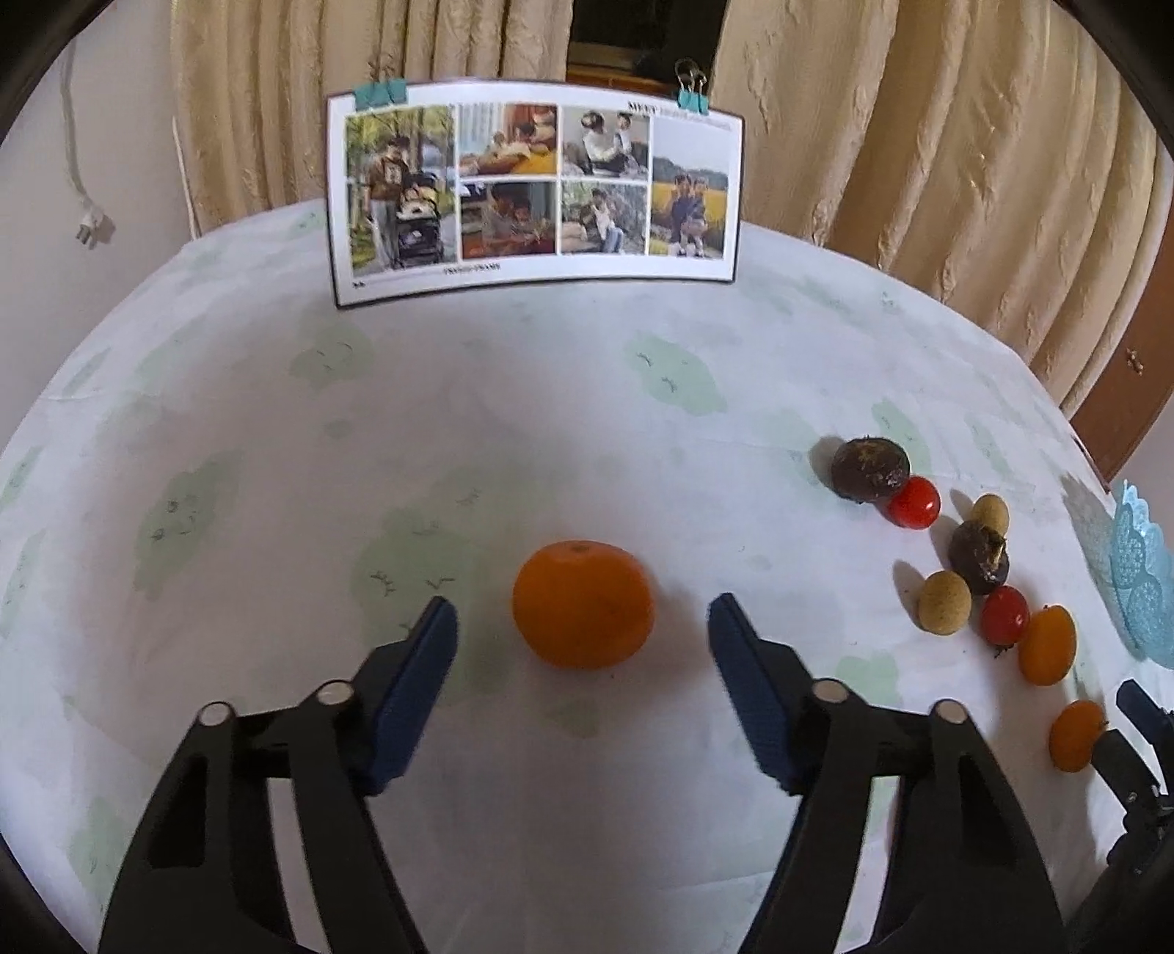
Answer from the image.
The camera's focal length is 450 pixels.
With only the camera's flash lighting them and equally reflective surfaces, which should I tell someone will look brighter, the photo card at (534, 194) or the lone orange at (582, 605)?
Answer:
the lone orange
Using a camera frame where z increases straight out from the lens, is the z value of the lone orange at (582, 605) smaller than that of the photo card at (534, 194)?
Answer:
yes
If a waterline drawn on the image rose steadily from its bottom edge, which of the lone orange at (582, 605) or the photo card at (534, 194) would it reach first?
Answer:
the lone orange
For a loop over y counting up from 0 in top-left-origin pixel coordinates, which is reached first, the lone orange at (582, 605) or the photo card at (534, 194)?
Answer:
the photo card
